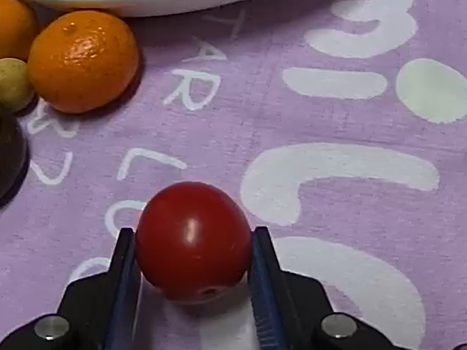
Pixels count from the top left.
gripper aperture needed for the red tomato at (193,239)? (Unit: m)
0.03 m

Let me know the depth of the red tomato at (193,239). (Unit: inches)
4 in

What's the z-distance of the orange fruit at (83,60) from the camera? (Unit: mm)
163 mm

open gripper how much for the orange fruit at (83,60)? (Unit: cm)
4 cm

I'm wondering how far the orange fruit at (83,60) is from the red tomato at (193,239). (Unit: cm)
9 cm

